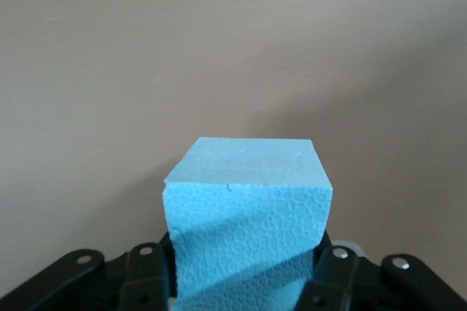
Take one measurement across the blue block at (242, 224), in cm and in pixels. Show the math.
Actual size ≈ 5.5 cm
Edge pixels: (167, 224), (326, 224)
Size in pixels = 326 - 167 = 159 px
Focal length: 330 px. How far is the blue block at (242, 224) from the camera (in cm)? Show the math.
Distance from the camera = focal length · actual size / size in pixels = 330 · 5.5 / 159 = 11.4 cm
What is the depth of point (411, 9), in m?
0.28
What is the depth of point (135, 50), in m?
0.23
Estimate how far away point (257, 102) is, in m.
0.25
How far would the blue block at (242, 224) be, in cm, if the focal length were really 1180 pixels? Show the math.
Distance from the camera = focal length · actual size / size in pixels = 1180 · 5.5 / 159 = 40.8 cm
